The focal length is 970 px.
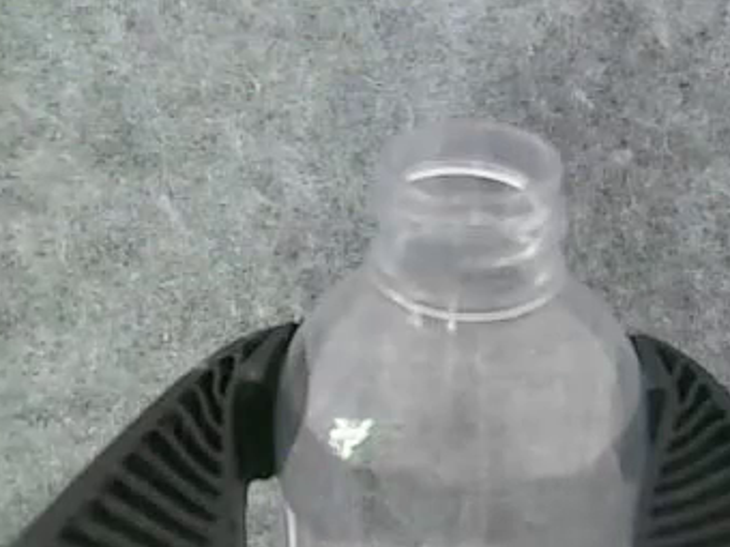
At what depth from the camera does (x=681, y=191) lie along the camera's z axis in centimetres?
23.2

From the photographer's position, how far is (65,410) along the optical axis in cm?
23.6

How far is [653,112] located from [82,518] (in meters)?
0.183

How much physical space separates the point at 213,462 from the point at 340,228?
5.22 inches

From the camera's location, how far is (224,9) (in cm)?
25.0

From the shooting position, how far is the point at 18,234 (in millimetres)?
244

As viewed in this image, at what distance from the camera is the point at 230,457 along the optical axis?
0.111 meters

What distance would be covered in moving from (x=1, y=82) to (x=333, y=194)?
0.294 feet

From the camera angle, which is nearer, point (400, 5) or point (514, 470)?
point (514, 470)

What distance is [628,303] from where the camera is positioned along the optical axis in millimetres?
229

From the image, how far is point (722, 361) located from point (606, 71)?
7.7cm

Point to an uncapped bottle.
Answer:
(464, 207)

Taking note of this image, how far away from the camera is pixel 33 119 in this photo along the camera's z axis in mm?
249

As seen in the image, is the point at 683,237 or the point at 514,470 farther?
the point at 683,237

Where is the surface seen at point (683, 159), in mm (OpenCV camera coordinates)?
(79, -28, 234)

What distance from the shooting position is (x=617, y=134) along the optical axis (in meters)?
0.236

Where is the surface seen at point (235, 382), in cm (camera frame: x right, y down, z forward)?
(-1.5, 1.3, 11.9)
